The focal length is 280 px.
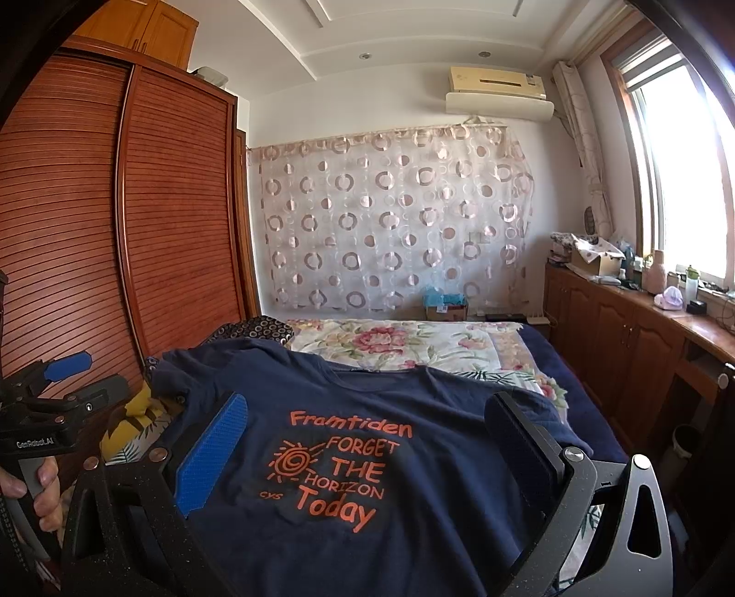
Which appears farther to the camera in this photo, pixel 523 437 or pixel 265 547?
pixel 265 547

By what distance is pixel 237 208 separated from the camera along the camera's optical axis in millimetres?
1292

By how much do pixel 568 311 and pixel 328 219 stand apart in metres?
1.84

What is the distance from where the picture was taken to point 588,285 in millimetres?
1287

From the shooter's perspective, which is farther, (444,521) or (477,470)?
(477,470)

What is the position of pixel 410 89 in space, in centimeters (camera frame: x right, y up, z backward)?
(34.2, 175.0, -168.5)

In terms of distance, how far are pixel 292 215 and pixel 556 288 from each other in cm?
206.2

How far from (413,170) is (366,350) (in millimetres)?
1410

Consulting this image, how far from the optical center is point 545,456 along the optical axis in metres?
0.07

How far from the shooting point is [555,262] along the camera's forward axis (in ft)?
5.66

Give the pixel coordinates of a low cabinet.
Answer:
(643, 331)

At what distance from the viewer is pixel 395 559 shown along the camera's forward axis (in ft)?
0.55

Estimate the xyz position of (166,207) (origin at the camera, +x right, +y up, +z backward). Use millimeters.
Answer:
(-766, 417, -846)

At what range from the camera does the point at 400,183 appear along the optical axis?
191.0 cm

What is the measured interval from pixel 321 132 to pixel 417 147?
30.01 inches

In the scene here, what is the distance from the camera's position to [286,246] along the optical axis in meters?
2.20

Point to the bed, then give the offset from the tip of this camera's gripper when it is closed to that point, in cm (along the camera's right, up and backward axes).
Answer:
[542, 340], offset (81.0, -7.3, -101.0)

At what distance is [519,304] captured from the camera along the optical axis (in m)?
1.95

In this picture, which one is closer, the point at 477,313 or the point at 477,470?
the point at 477,470
